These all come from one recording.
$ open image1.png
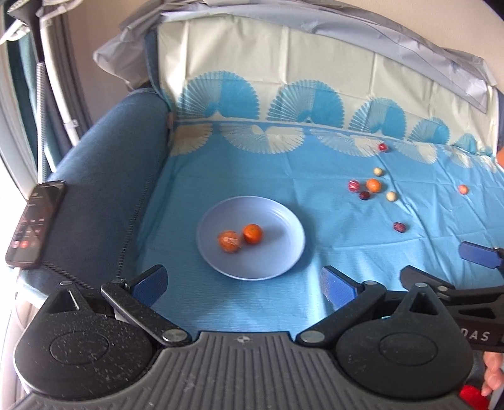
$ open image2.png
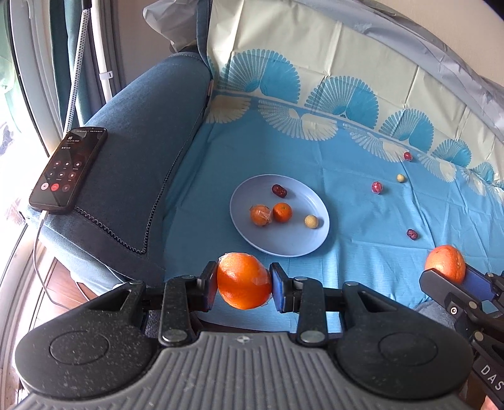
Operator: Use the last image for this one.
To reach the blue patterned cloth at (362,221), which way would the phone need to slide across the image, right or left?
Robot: right
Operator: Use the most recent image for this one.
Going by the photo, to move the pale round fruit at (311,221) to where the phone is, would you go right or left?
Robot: left
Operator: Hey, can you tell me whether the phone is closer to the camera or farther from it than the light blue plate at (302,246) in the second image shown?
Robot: closer
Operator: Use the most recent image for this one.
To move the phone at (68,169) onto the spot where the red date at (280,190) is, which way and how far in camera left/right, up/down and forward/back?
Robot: right by 0.307 m, down by 0.014 m and forward by 0.230 m
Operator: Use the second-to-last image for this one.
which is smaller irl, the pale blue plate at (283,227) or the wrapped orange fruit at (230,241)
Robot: the wrapped orange fruit
